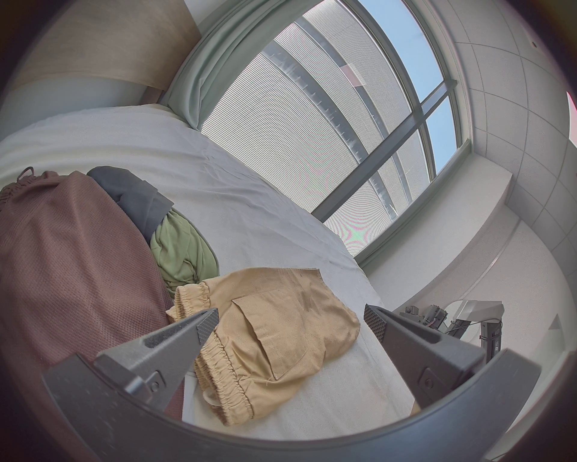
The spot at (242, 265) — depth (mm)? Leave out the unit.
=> 309
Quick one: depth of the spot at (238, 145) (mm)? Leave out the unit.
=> 998
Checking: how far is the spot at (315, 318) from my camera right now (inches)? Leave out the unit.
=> 13.2
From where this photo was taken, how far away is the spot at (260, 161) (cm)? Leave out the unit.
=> 112.8
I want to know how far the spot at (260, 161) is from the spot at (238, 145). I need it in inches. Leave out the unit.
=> 8.3
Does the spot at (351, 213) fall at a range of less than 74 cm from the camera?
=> No.
